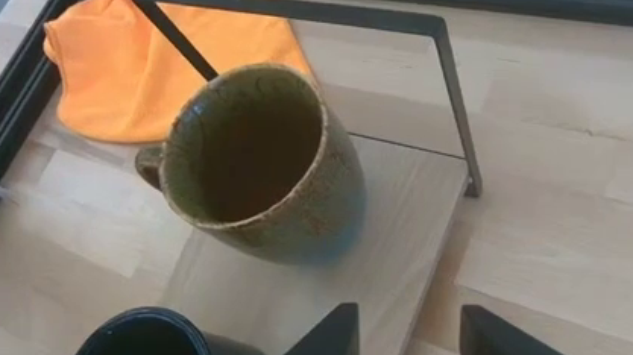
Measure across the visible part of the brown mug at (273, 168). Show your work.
Physical span ≈ 8.7 cm
Edge pixels: (209, 233), (332, 110)
Span in pixels = √((332 - 209)² + (233 - 110)²) = 174 px
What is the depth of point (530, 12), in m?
0.419
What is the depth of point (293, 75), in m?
0.265
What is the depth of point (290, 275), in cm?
35.9
